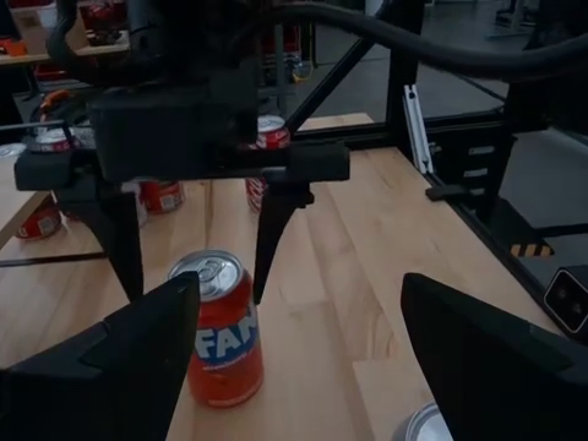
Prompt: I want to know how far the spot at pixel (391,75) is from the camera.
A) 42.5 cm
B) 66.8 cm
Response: B

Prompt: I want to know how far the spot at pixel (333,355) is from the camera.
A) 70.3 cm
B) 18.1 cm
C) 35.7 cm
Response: C

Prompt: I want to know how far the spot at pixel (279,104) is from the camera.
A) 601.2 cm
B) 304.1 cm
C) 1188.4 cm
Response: B

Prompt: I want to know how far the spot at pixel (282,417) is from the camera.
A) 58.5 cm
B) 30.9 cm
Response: B

